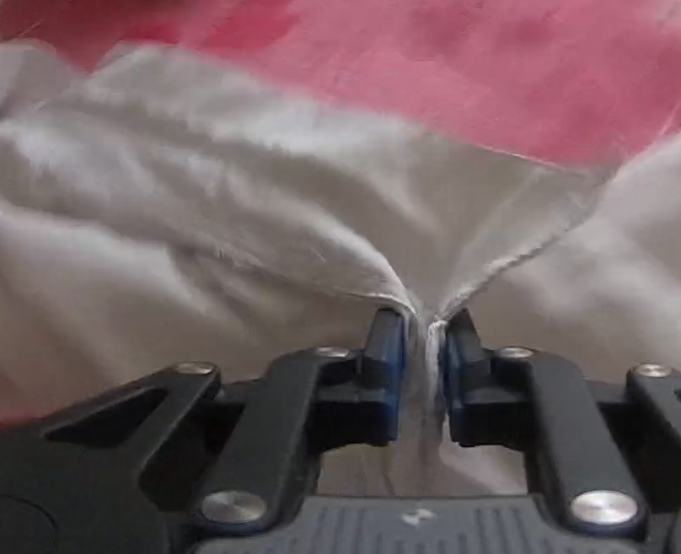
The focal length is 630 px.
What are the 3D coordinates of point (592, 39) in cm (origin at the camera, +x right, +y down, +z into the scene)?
(12.1, -11.4, 27.2)

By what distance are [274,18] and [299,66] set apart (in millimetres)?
51

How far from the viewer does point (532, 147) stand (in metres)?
0.222

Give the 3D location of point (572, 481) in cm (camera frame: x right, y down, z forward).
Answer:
(2.4, 2.3, 6.3)

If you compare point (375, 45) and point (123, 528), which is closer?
point (123, 528)

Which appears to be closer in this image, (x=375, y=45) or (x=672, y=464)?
(x=672, y=464)

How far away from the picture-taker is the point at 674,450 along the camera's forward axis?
0.067m

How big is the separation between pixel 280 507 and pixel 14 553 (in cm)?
2.8

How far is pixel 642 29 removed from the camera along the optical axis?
0.911 ft

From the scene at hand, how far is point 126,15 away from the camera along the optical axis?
31.5 centimetres

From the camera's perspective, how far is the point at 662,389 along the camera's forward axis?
3.19 inches

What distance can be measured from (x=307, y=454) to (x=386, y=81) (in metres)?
0.207

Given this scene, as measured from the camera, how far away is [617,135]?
0.738ft

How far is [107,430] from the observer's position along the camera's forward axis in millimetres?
81

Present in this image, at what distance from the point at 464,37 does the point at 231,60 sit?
110 mm

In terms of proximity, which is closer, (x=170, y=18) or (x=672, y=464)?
(x=672, y=464)

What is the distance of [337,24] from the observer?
11.50 inches

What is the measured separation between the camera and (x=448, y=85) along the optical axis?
253mm

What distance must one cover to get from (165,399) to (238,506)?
0.027 m

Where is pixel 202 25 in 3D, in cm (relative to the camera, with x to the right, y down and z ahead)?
(-7.3, -12.6, 29.9)
